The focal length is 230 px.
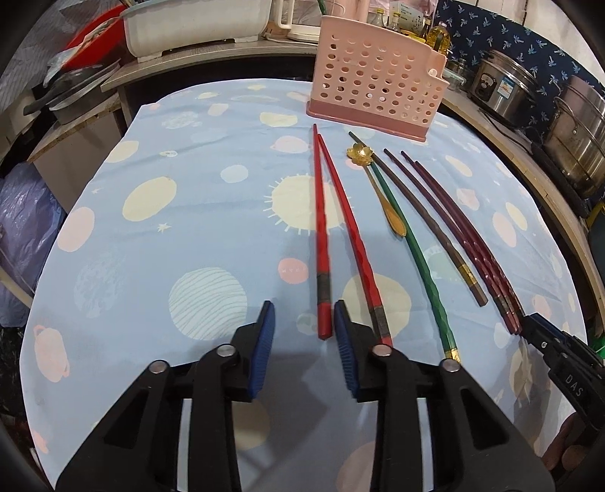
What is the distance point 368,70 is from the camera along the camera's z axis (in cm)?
21.8

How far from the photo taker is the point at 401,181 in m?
0.211

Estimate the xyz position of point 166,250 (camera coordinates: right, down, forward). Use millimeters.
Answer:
(-94, 3, 140)

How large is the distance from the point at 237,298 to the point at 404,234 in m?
0.130

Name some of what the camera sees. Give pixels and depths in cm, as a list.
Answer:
- tabletop [151, 235]: 14.5 cm

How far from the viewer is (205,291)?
12.9 cm

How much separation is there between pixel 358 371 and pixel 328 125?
0.892 feet

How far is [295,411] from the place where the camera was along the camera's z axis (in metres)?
0.098

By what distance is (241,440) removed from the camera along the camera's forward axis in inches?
3.30

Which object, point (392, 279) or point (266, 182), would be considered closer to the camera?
point (392, 279)

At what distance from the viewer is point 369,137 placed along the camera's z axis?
26.0 cm

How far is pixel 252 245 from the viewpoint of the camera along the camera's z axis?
15.1 centimetres

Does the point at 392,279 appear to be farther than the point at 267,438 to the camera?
Yes

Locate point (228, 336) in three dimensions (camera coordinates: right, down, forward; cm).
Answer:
(-4.1, 4.9, 11.6)

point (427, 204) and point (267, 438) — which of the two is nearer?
point (267, 438)

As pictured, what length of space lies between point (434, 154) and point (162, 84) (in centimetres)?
59.3

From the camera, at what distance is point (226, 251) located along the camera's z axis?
146mm

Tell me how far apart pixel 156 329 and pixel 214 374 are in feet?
0.242
